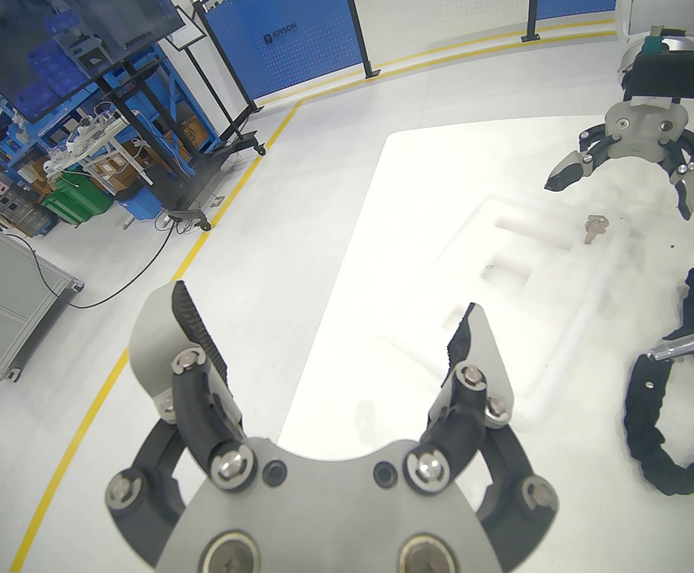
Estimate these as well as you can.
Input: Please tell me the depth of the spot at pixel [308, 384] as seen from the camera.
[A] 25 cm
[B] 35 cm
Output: [B]
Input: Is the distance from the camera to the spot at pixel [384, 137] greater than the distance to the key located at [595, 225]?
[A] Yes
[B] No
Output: [A]
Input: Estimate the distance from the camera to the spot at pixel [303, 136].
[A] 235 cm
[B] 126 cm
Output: [A]
